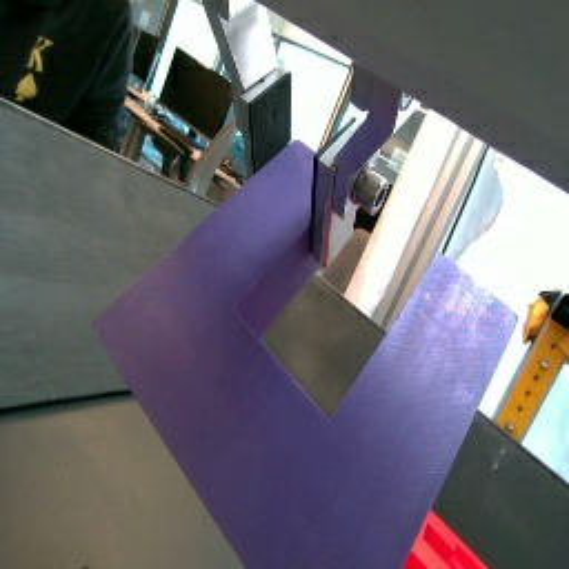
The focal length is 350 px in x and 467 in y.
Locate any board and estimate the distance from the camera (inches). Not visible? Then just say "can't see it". (456,545), 14.7 in
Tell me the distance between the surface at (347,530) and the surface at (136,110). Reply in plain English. I get 104.5 in.
